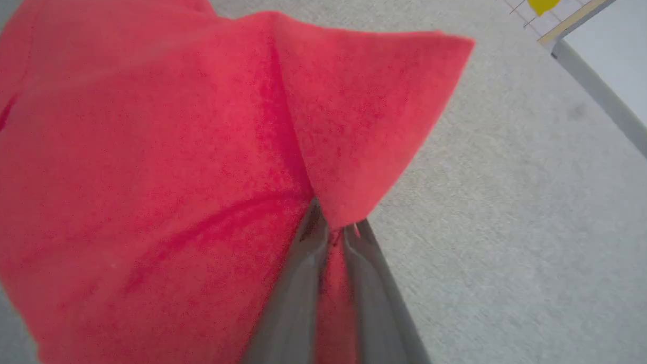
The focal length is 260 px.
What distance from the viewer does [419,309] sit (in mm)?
149

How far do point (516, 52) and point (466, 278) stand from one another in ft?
0.648

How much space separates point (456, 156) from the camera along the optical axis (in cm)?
17.4

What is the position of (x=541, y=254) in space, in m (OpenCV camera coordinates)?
(0.147, 0.049, 0.173)

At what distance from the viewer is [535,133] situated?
198 millimetres

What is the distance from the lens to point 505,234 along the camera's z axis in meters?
0.170

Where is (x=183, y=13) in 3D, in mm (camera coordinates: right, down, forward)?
(-75, -91, 137)

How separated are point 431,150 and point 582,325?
6.23 inches

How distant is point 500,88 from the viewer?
0.200m

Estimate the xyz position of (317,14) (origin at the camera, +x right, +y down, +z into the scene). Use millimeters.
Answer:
(-4, -113, 173)

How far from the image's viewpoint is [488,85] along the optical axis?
0.197m

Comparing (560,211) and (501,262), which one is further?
(560,211)

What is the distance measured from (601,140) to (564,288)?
0.145m

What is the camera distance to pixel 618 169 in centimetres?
21.7

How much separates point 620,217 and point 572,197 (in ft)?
0.190

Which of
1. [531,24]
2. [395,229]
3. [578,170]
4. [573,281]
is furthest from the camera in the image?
[531,24]

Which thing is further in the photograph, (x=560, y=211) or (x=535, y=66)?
(x=535, y=66)

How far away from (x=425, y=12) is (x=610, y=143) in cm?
20.6

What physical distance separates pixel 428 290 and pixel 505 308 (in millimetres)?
55

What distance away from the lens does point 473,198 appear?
17.0 centimetres

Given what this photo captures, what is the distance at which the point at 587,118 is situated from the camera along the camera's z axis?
223 millimetres

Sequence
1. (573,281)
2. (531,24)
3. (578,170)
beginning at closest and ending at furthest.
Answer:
1. (573,281)
2. (578,170)
3. (531,24)

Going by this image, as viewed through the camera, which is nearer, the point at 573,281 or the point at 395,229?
the point at 395,229
